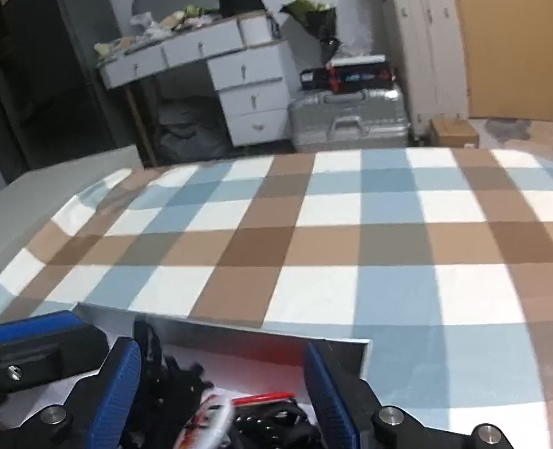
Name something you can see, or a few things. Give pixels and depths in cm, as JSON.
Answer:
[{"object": "shallow white box", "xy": [346, 352], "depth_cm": 14.5}]

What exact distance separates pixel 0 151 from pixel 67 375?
2.922 metres

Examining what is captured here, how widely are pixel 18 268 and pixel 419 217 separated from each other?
0.472 metres

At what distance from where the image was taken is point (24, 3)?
1359 millimetres

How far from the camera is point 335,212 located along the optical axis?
0.358m

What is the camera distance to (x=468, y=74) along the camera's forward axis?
1.706 meters

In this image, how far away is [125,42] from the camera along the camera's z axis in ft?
5.458

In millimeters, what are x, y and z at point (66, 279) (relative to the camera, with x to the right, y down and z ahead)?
(-238, 60, 349)

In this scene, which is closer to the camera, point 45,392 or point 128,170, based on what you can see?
point 45,392

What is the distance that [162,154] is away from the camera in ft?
6.332

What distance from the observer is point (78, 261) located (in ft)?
1.234

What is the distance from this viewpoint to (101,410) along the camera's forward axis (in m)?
0.069

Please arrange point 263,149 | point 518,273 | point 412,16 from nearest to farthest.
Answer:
point 518,273
point 412,16
point 263,149

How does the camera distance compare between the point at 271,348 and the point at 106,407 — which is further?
the point at 271,348

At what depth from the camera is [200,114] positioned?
187.8cm

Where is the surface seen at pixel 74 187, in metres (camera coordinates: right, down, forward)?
(-0.315, -0.064, 0.492)

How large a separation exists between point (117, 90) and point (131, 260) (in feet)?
6.035

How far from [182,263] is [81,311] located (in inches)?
5.41
